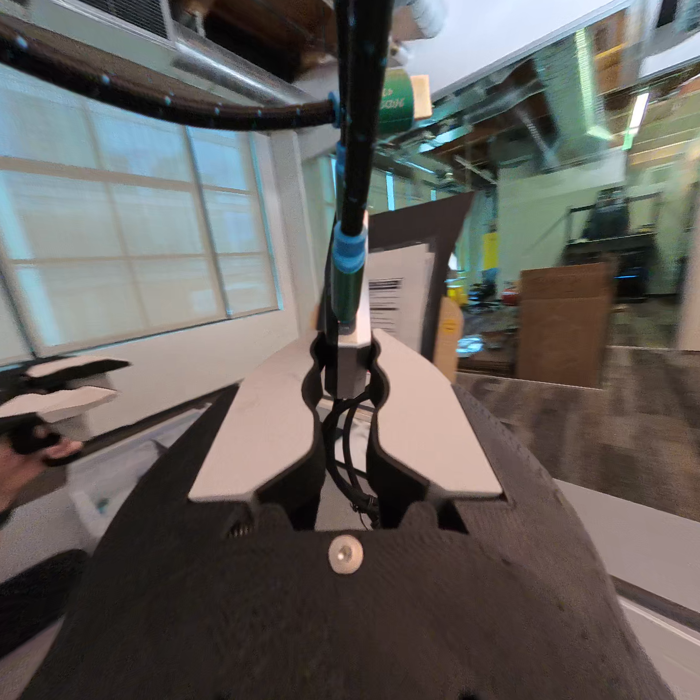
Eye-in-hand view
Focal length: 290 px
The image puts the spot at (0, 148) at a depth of 2.00 meters.
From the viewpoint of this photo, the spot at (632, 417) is 1.88 meters away.
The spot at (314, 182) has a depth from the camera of 3.60 meters.
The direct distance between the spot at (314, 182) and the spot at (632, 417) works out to 3.76 meters.
